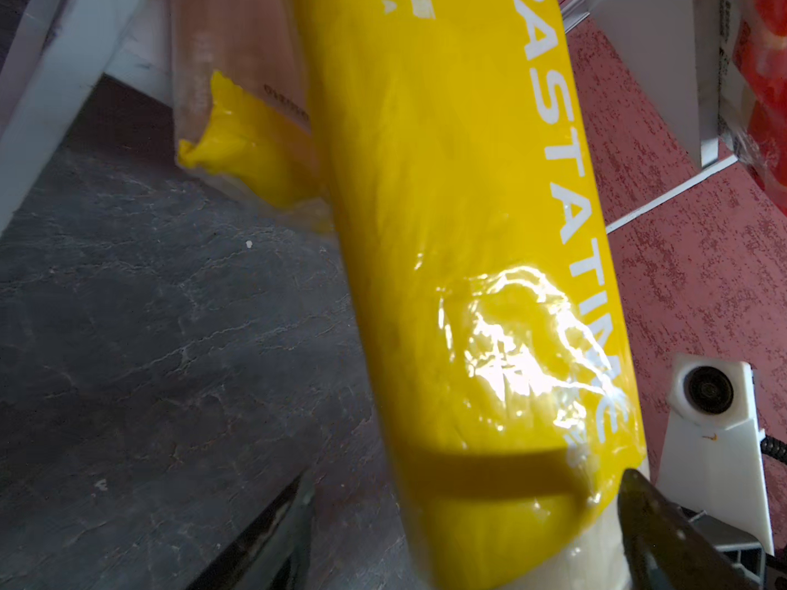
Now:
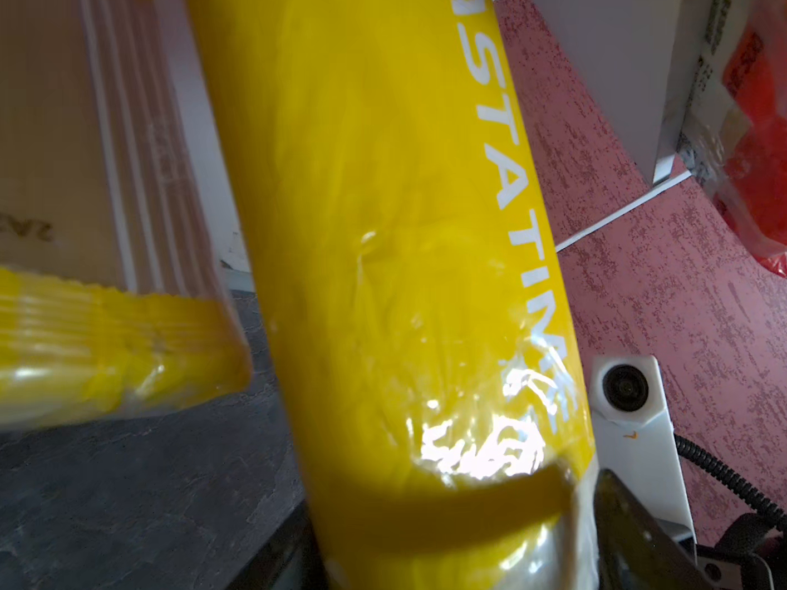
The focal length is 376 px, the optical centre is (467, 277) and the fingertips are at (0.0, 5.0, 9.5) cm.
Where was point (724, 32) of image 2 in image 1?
[730, 26]
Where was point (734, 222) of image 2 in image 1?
[761, 182]
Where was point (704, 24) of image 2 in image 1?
[717, 24]
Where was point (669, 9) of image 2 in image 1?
[687, 14]
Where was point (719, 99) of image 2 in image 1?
[736, 78]
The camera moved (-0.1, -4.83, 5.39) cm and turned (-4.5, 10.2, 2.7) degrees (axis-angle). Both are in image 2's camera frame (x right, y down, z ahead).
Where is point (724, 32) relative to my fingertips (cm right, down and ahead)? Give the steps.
In image 1: (730, 26)
Lens distortion: small
Without the rotation = (730, 26) rotated by (4.5, -10.2, -2.7) degrees = (640, -1)
Shift in x = 640 − 724 = -84 px
Pixels from centre = 640 − 467 = 173 px
Depth = (focal length × move right − pixels from centre × move ahead) ÷ shift = (376 × (-0.1) − 173 × 5.39) ÷ (-84) = (-37.6 − 932.47) ÷ (-84) = -970.07 ÷ (-84) = 11.5 cm
Right of the camera ≈ 7.9 cm
Down from the camera ≈ -7.1 cm
Offset = (right, down, depth) − fingertips = (7.9, -7.1, 11.5) − (0.0, 5.0, 9.5) = (7.9, -12.1, 2.0) cm
Is that point where the fingertips would close? no
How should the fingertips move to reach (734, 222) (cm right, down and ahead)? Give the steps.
In image 1: (761, 182)
Lens distortion: small
Without the rotation = (761, 182) rotated by (4.5, -10.2, -2.7) degrees = (666, 151)
Shift in y = 151 − 222 = -71 px
Pixels from centre = 151 − 277 = -126 px
Depth = (focal length × move down − pixels from centre × move ahead) ÷ shift = (376 × (-4.83) − (-126) × 5.39) ÷ (-71) = (-1816.08 − (-679.14)) ÷ (-71) = -1136.94 ÷ (-71) = 16.0 cm
Right of the camera ≈ 11.4 cm
Down from the camera ≈ -2.2 cm
Offset = (right, down, depth) − fingertips = (11.4, -2.2, 16.0) − (0.0, 5.0, 9.5) = (11.4, -7.2, 6.5) cm
Is that point where the fingertips would close? no
